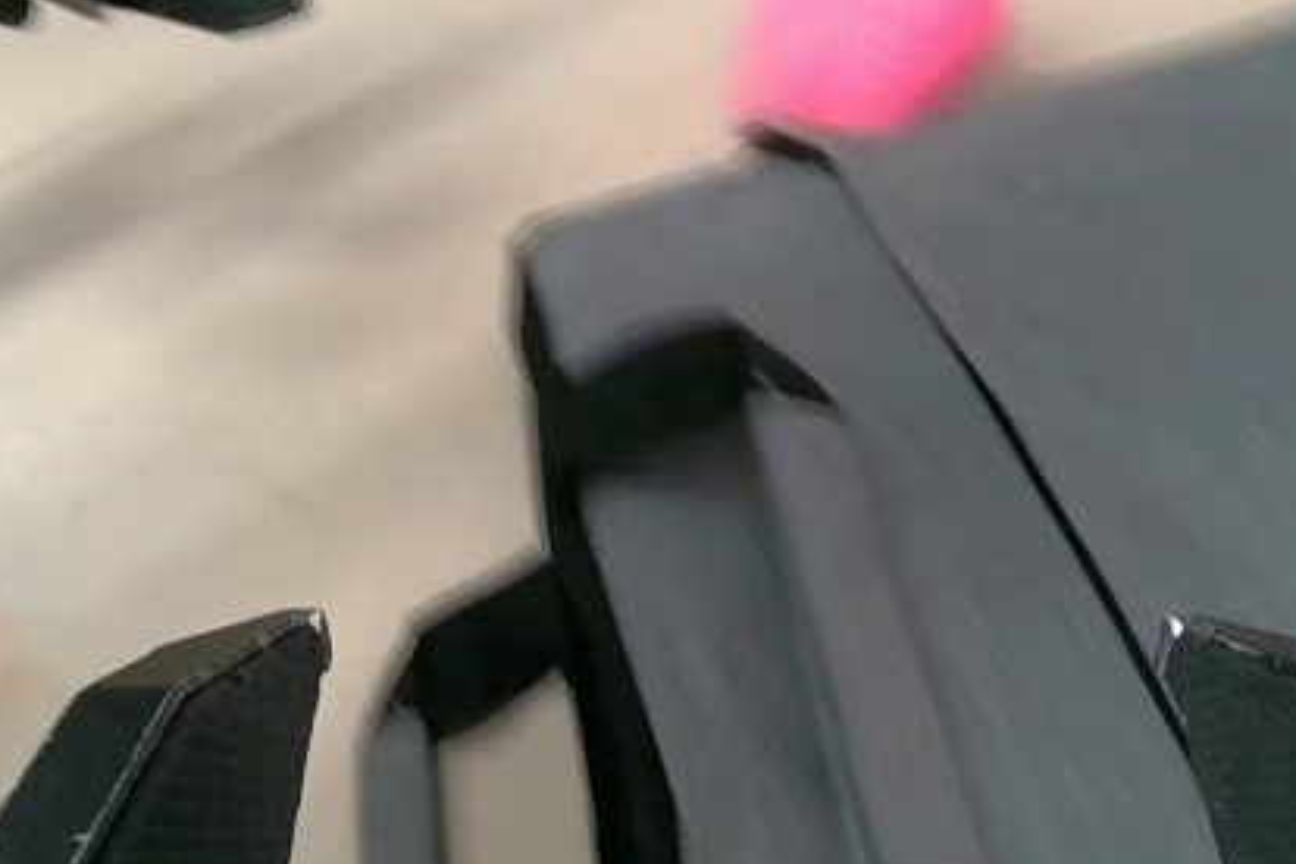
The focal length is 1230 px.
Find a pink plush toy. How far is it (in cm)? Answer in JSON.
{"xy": [871, 10], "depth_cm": 34.9}
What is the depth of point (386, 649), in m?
0.29
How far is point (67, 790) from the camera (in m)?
0.07
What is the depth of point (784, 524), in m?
0.21
